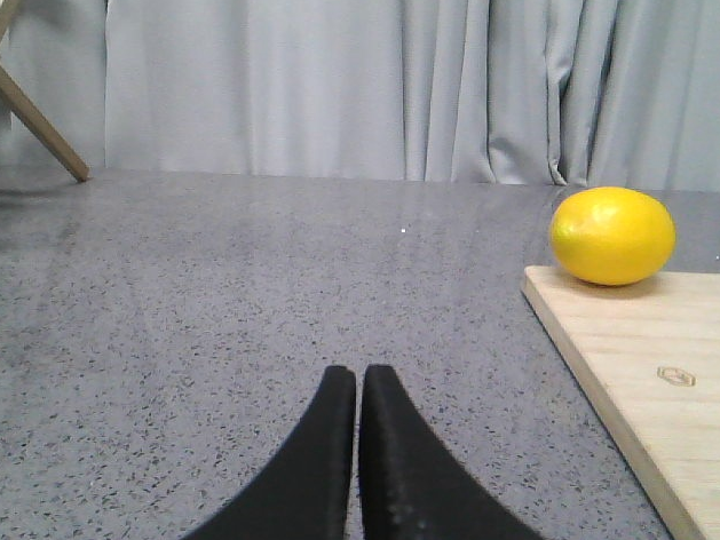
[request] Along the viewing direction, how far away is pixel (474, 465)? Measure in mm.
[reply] It's 248 mm away.
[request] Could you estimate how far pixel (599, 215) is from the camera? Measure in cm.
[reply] I'd say 35.0 cm.
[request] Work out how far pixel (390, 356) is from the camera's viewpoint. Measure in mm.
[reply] The depth is 326 mm.
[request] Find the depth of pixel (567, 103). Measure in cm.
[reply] It's roughly 68.1 cm from the lens.
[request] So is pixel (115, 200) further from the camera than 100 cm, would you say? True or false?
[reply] False
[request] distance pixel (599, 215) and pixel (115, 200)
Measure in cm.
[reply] Estimated: 46.8 cm.
